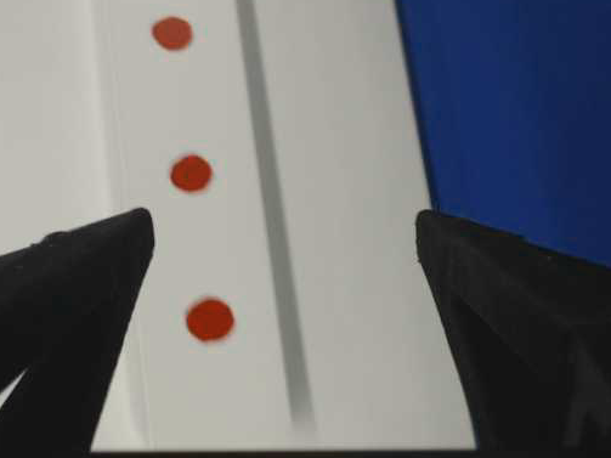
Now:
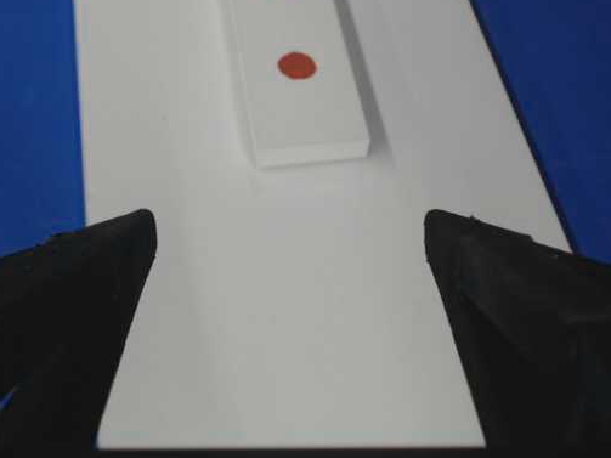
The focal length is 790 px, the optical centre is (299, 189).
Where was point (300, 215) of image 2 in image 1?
out of view
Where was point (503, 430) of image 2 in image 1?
on the gripper
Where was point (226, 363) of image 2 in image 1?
out of view
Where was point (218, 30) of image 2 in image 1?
hidden
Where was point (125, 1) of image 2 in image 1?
out of view
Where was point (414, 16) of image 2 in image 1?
[357, 205]
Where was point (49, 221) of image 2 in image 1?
out of view
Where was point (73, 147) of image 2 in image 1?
out of view
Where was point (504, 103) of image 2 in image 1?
hidden
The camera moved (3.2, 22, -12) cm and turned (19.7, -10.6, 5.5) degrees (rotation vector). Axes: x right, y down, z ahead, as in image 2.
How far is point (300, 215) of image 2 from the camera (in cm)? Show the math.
In image 1: out of view, so can't triangulate
Depth by eye ≈ 37.2 cm
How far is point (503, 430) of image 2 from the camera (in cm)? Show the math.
In image 1: it moves with the camera, so can't triangulate
Depth by eye ≈ 12.7 cm
